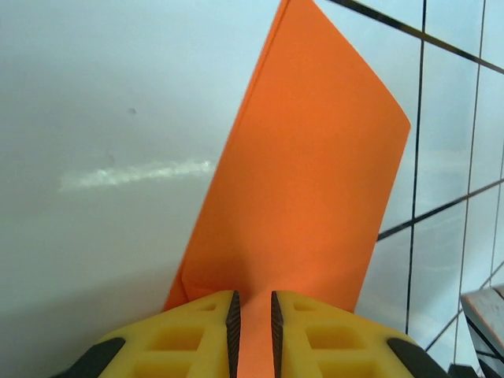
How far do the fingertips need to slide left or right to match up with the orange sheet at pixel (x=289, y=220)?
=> Probably 12 millimetres to the right.
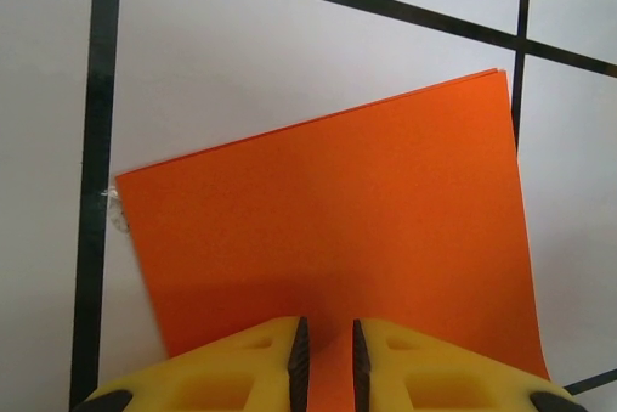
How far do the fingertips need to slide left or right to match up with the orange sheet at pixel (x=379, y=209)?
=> Probably 10 millimetres to the right.
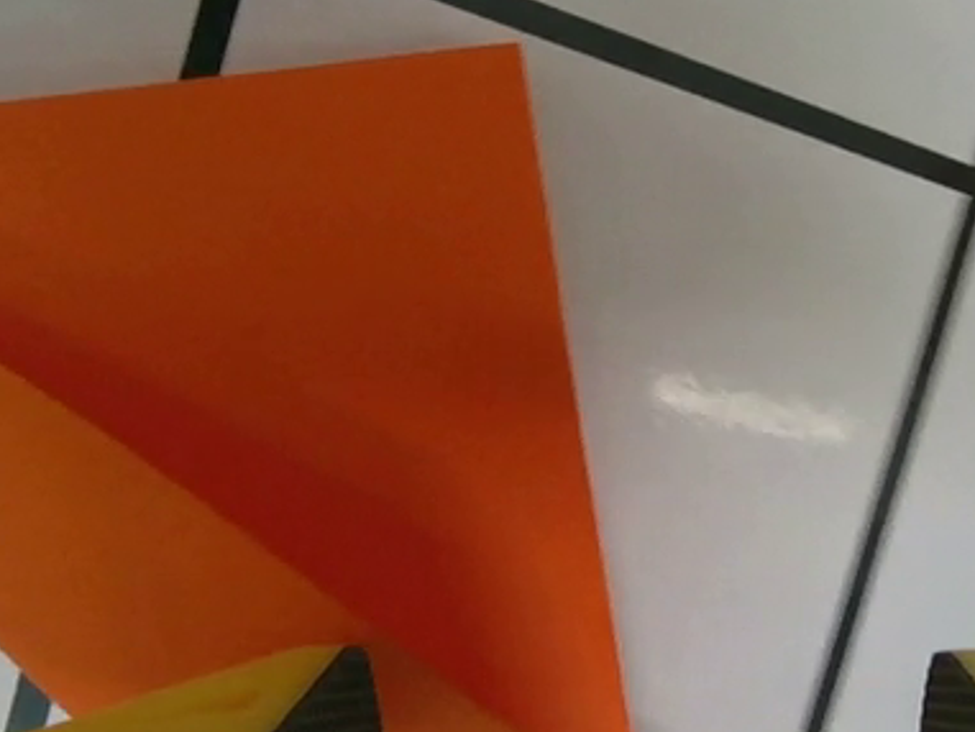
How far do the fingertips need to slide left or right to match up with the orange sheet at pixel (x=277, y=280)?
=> Probably 41 millimetres to the left.
